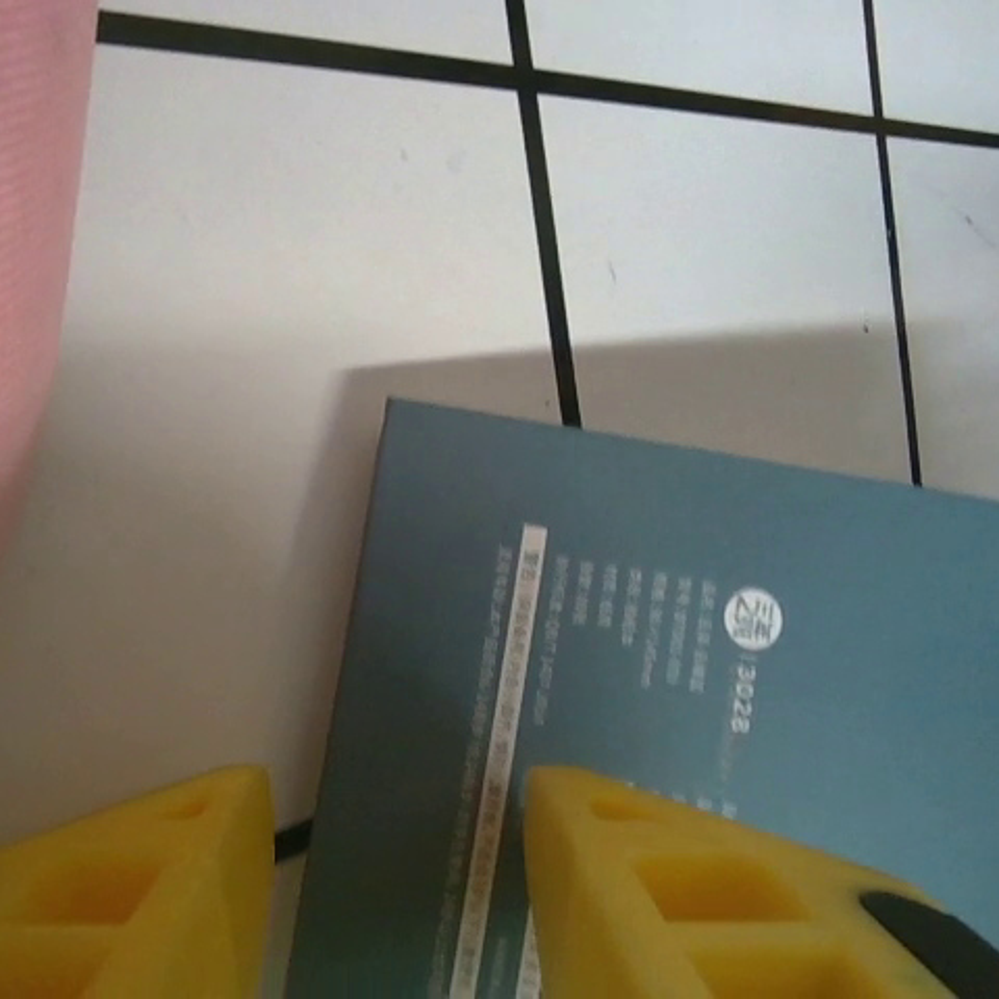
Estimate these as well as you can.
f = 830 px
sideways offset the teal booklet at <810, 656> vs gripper right by 4.9 centimeters
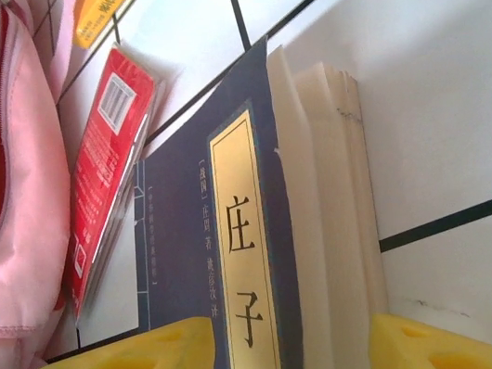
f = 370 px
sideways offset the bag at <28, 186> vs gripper left by 16.1 centimeters
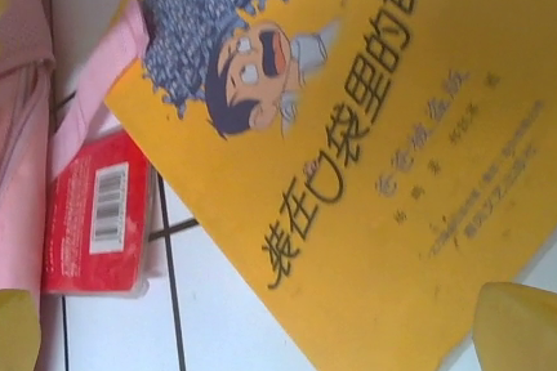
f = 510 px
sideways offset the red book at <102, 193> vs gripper left by 7.3 centimeters
